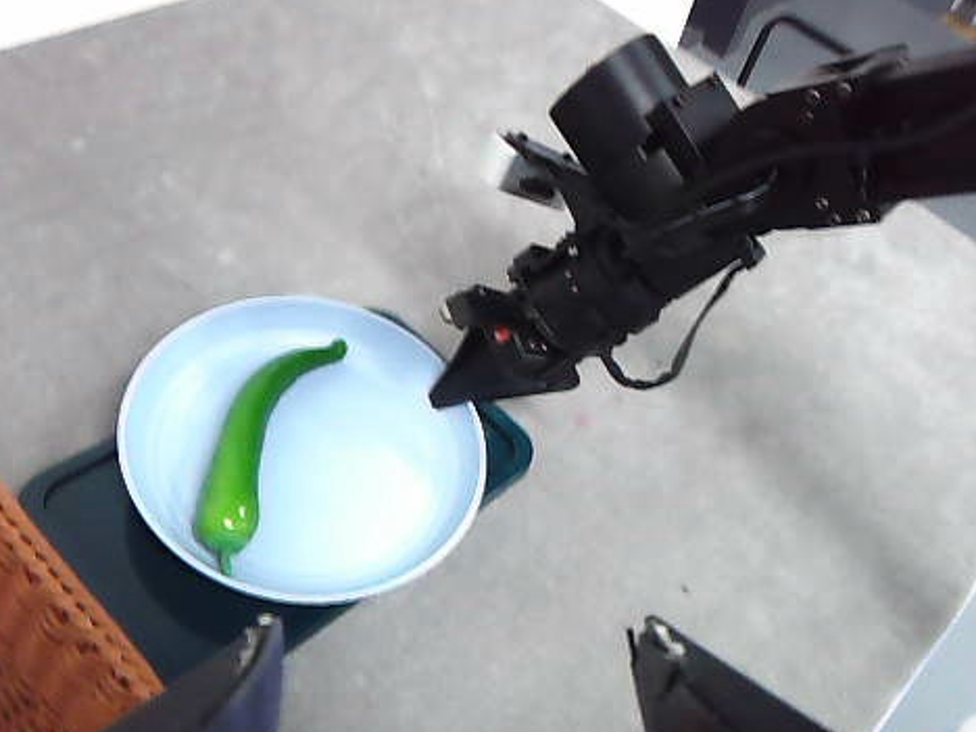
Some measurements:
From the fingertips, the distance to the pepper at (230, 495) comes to 39.7 centimeters.
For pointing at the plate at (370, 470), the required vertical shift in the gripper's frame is down.
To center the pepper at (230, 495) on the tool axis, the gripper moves 12.5 centimeters left and 12.4 centimeters down.
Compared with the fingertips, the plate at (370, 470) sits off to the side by 5.5 centimeters left.
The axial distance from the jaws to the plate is 41.6 centimeters.
